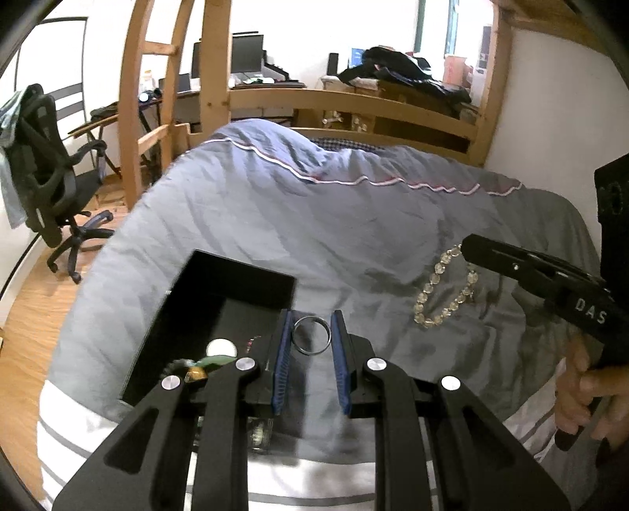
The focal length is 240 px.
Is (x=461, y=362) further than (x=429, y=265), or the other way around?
(x=429, y=265)

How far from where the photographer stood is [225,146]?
1.401ft

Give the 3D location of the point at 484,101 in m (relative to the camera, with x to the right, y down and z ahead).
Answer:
(0.745, -0.695, 0.672)

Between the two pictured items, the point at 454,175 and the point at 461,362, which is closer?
the point at 461,362

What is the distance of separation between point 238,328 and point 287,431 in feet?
0.41

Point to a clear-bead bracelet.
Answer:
[444,291]

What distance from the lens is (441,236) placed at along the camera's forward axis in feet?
1.30

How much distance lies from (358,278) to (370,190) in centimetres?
24.0

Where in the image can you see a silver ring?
[311,335]

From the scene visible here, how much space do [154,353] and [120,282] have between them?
11.4cm

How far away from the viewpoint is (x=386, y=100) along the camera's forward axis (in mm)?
693

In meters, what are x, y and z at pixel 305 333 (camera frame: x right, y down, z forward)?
(-0.007, 0.081, 0.270)

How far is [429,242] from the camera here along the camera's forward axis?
378 millimetres

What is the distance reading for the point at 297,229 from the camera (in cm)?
37.1

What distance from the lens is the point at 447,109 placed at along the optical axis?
0.77 m

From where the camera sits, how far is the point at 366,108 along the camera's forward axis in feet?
2.34

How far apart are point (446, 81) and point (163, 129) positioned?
1406mm

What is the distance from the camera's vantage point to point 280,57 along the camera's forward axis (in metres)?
1.39

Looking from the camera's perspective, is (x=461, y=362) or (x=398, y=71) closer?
(x=461, y=362)
